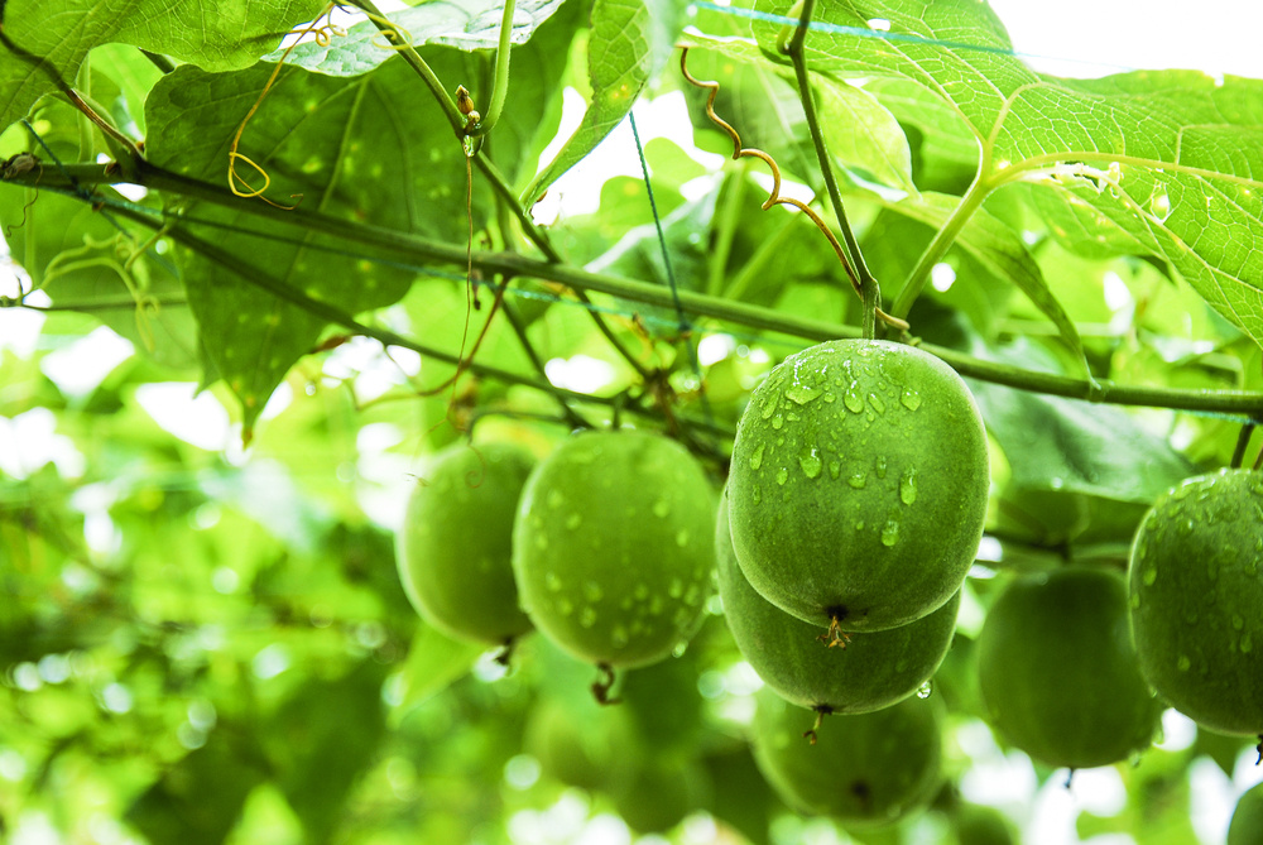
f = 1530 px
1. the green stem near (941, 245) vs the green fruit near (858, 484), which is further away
The green stem
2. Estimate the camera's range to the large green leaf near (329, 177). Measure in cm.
39.4 centimeters
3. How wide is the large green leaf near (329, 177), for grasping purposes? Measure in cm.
9.8 centimeters
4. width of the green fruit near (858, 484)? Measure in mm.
55 millimeters
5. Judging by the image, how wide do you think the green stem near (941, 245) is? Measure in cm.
0.4 centimeters
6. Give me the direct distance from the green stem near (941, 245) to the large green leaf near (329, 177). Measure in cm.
15.7 centimeters
